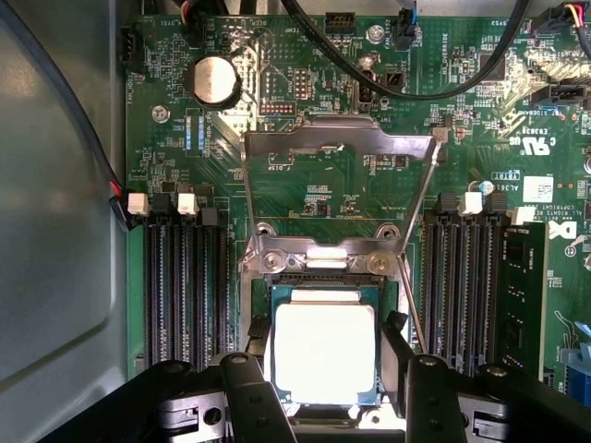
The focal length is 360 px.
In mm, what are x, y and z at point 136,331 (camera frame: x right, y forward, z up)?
(-72, 165, -48)

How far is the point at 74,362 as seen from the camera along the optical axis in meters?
0.132

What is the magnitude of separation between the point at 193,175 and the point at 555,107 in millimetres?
163

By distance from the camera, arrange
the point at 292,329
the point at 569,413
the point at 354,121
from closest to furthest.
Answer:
the point at 569,413, the point at 354,121, the point at 292,329

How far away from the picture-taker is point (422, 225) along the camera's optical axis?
161 mm

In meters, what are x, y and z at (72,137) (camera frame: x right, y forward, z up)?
(-0.079, 0.128, 0.031)

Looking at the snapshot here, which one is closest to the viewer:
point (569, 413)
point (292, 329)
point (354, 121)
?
point (569, 413)

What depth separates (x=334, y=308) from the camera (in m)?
0.145

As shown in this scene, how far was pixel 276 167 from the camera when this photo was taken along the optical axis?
0.162 meters

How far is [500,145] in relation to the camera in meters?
0.160

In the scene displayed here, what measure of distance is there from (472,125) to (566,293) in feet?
0.286

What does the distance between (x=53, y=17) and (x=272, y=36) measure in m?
0.082

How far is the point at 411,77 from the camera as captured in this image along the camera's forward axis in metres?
0.159

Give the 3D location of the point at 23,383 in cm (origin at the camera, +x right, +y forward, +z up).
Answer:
(-8.1, 10.8, -4.7)

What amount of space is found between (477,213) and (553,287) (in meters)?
0.056

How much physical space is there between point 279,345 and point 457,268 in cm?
8.4

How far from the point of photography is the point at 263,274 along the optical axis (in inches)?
6.32

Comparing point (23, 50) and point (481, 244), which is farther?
point (481, 244)

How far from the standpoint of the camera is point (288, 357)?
143 millimetres

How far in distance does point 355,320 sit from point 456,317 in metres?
0.051

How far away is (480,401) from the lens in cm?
8.8

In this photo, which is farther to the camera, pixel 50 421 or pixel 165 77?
pixel 165 77
